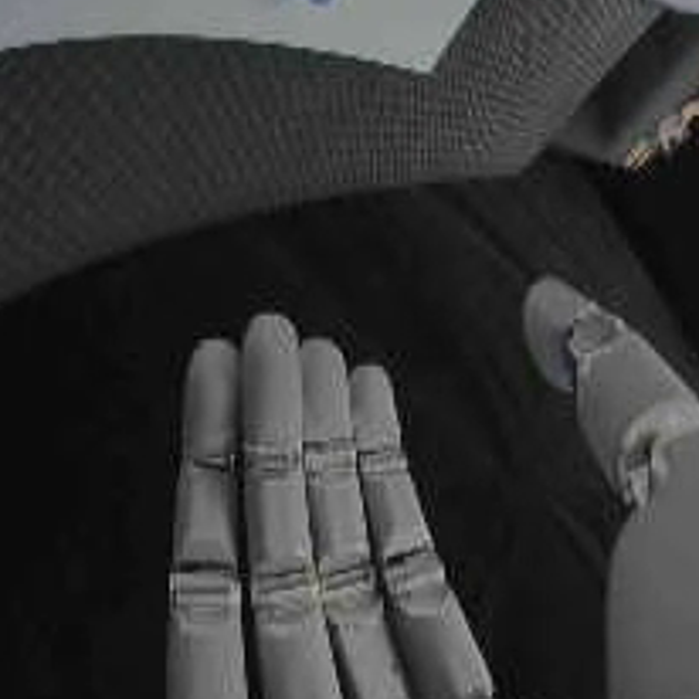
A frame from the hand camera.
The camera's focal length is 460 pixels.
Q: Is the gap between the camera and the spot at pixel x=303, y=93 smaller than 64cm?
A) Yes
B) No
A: A
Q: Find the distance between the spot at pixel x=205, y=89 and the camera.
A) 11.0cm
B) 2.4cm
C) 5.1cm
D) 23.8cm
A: D
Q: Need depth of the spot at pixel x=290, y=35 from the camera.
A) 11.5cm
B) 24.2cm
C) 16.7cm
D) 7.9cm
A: B
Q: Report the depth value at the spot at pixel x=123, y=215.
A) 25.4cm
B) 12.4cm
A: A
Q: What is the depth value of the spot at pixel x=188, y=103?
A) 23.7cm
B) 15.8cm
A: A
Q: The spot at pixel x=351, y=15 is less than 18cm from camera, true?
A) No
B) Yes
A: A
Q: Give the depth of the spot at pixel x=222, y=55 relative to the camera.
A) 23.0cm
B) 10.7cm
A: A
